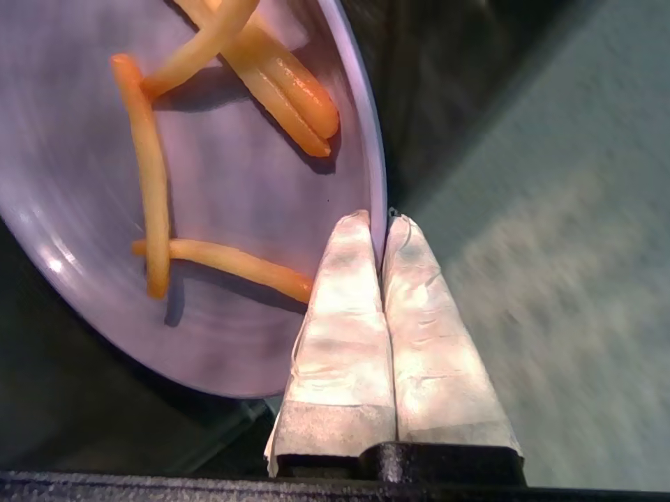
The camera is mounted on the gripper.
Tell me: the plate seen at (231, 175) or pixel (128, 257), which is nearer the camera? Answer in a sentence.
The plate seen at (231, 175) and pixel (128, 257) differ in depth, and the closer of them is the plate seen at (231, 175).

Tell me: pixel (225, 170) or pixel (401, 164), which is nearer the camera? Answer in a sentence.
Pixel (225, 170) and pixel (401, 164) differ in depth, and the closer of them is pixel (225, 170).

Estimate how far from the lens pixel (594, 260) is. Answer in a sentence.
Along the camera's viewing axis, pixel (594, 260) is 0.179 m out.

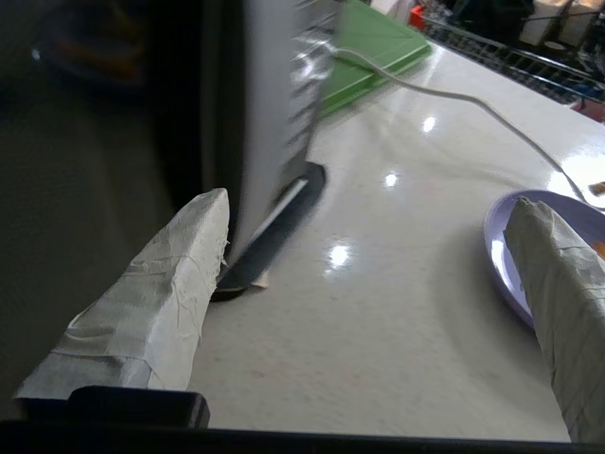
Tell me: pixel (410, 43) or pixel (479, 418), which is nearer the camera? Answer in a sentence.
Pixel (410, 43) and pixel (479, 418) differ in depth, and the closer of them is pixel (479, 418).

Tell me: pixel (537, 404) or pixel (356, 183), which is nearer the camera? Answer in a sentence.
Pixel (537, 404) and pixel (356, 183) differ in depth, and the closer of them is pixel (537, 404).

Estimate how far from the lens pixel (139, 343) is. Answer in a sentence.
Along the camera's viewing axis, pixel (139, 343) is 0.075 m out.

